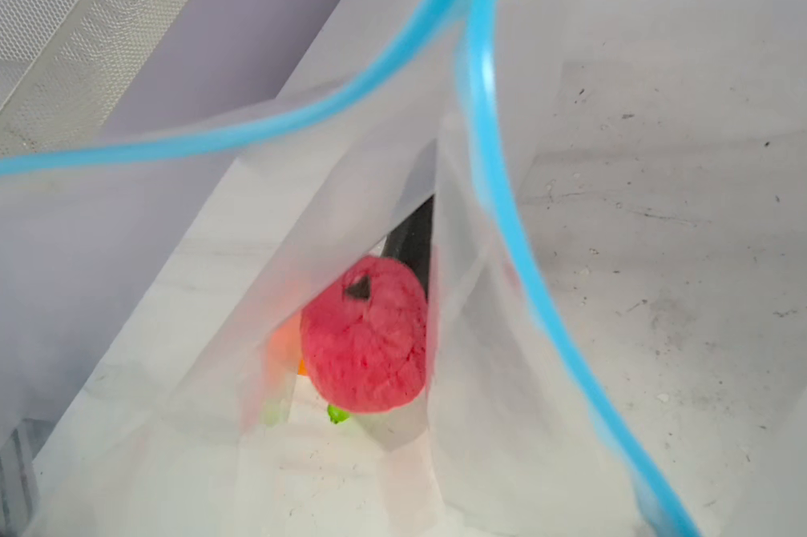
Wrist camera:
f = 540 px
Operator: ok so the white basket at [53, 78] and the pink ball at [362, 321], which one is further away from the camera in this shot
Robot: The white basket, by depth.
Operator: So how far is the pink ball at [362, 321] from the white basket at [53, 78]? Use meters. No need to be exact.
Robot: About 0.24 m.
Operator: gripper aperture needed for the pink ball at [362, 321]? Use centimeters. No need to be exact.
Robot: Around 6 cm, I'd say.
